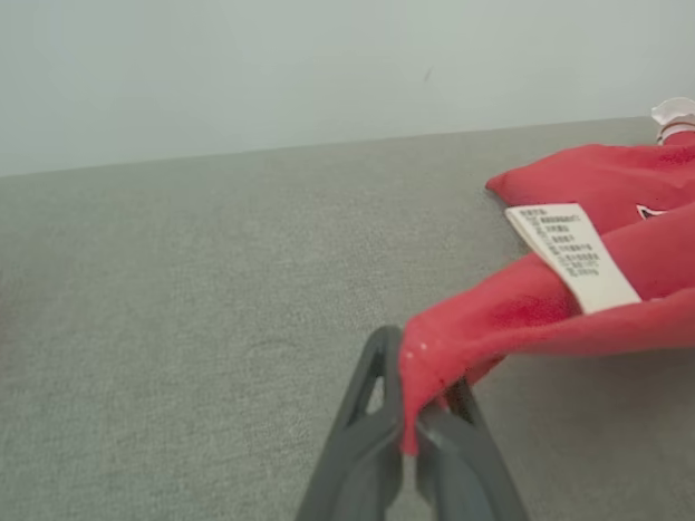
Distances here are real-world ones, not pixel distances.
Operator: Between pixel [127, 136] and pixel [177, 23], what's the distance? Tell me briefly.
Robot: Roughly 12.4 centimetres.
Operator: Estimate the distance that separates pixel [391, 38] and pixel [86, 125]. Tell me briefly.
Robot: ~32.5 centimetres
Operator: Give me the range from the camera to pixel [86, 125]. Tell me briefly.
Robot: That's 57.1 centimetres.
